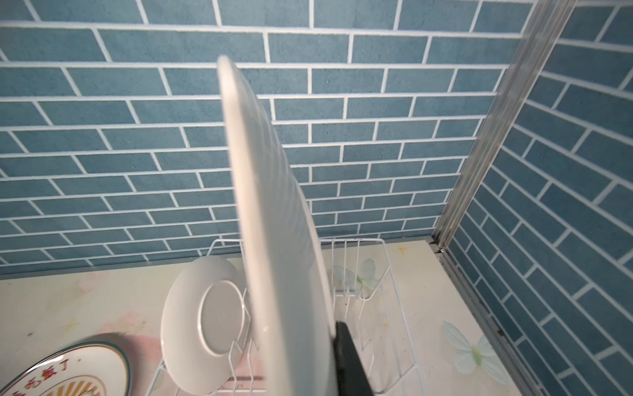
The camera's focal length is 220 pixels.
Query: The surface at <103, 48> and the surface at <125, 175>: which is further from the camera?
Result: Looks like the surface at <125, 175>.
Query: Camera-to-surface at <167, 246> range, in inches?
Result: Roughly 21.1 in.
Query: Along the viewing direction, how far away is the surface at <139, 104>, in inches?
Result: That's 13.8 in.
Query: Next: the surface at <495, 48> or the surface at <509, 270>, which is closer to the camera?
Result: The surface at <495, 48> is closest.
